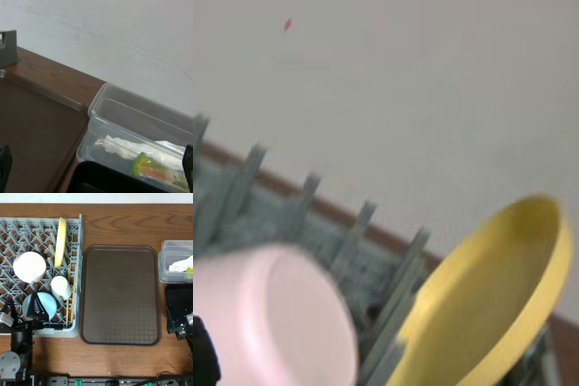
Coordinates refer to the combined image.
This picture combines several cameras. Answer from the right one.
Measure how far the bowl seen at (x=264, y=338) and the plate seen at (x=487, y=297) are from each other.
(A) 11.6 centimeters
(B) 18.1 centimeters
B
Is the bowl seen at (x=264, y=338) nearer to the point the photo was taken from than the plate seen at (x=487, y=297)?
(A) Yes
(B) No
A
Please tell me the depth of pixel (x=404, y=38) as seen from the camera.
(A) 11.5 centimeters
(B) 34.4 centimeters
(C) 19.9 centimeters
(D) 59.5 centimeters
D
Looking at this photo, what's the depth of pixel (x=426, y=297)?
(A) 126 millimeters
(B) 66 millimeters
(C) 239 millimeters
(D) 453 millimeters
D
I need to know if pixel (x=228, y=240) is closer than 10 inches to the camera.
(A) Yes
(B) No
B
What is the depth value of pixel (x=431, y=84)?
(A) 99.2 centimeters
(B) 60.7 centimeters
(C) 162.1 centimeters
B
